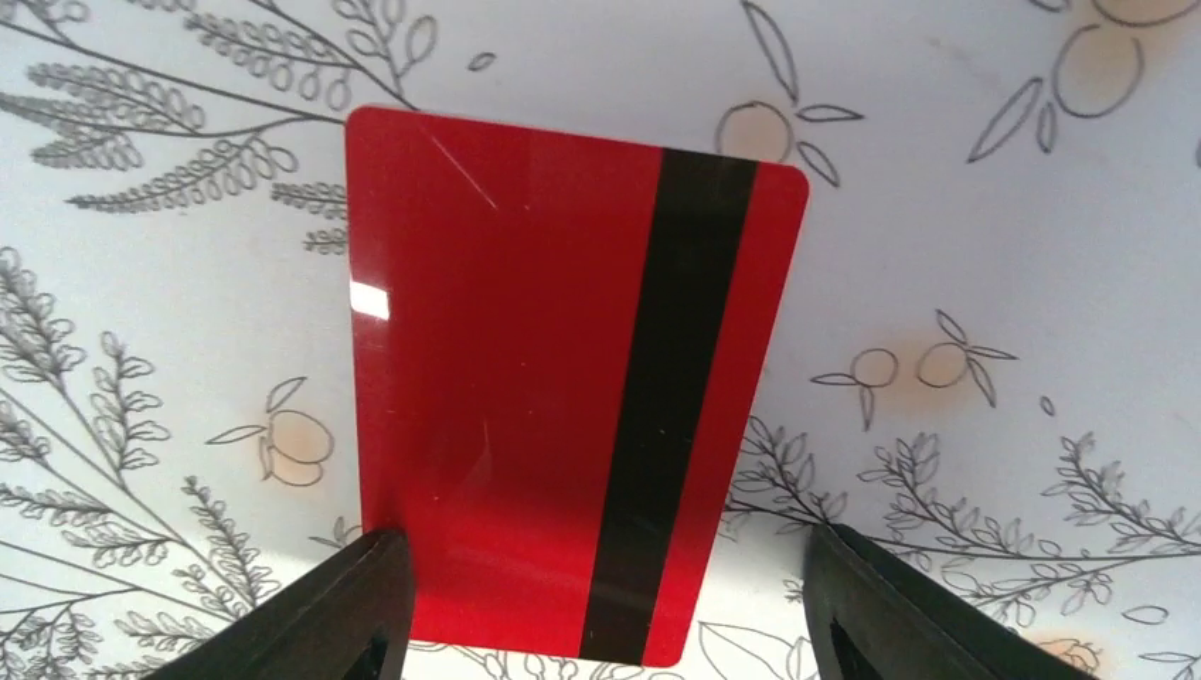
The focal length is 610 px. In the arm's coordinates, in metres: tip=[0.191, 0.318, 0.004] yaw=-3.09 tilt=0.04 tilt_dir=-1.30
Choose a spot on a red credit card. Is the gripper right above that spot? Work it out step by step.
Red credit card: pixel (568, 258)
Going straight down, the gripper lands at: (615, 560)
Error right in the image ≈ -0.006 m
Error up in the image ≈ 0.048 m
Image right, in the arm's axes = (cos(yaw), sin(yaw)) = (cos(-3.09), sin(-3.09)) = (-0.999, -0.052)
Image up, in the arm's axes = (-sin(yaw), cos(yaw)) = (0.052, -0.999)
Move = error right × image right + error up × image up = -0.006 × (-0.999, -0.052) + 0.048 × (0.052, -0.999) = (0.008, -0.048) m
New position = tip + move = (0.191, 0.318) + (0.008, -0.048) = (0.199, 0.270) m
Distance to move = √(0.008² + (-0.048)²) = 0.049 m
Lined up (within 0.02 m)? 0.049 ≥ 0.02, so no
